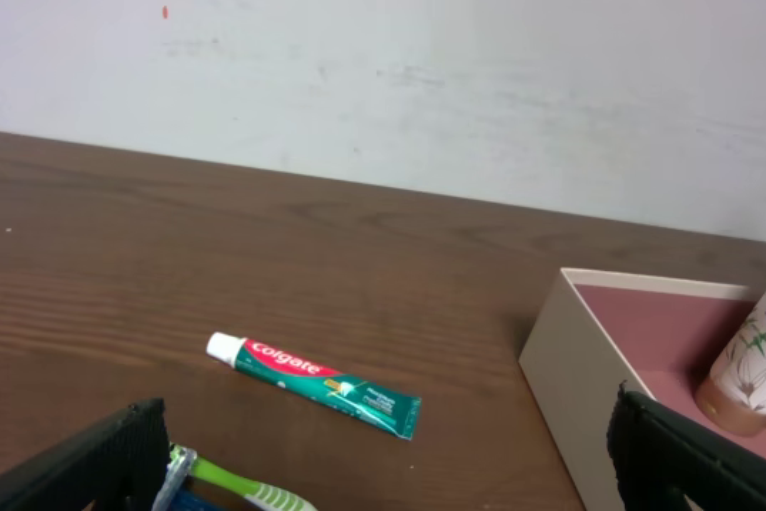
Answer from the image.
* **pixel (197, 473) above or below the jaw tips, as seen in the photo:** below
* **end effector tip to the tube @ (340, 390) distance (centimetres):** 21
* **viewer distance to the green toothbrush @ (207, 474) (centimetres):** 24
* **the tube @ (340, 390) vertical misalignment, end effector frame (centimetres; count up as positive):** -14
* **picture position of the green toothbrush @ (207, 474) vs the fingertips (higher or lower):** lower
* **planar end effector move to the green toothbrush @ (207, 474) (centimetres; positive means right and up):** (-9, -14)
